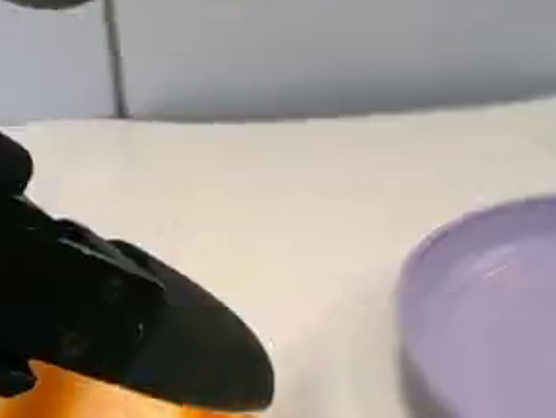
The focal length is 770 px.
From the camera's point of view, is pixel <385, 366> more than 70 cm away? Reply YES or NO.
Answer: NO
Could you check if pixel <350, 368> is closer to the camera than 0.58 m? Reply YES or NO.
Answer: YES
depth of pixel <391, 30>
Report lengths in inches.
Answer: 20.7
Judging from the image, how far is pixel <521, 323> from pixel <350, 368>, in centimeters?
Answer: 6.6
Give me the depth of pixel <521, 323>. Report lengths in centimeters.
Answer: 30.4
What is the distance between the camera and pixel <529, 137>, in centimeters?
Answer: 48.1
